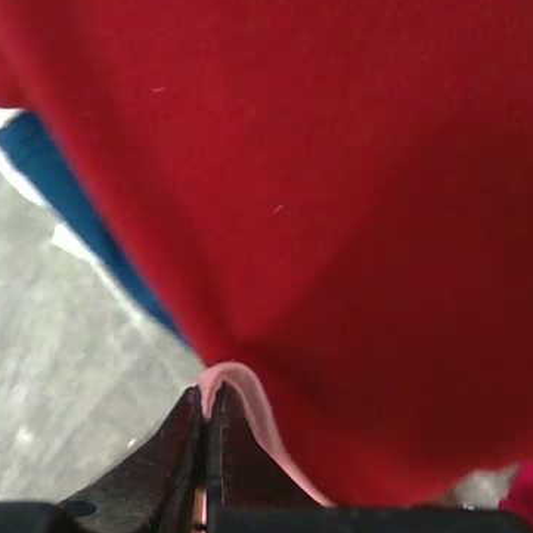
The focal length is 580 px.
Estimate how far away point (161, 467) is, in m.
0.094
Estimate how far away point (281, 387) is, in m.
0.142
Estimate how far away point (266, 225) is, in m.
0.130
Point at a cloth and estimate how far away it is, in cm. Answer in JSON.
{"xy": [28, 146], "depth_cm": 17.8}
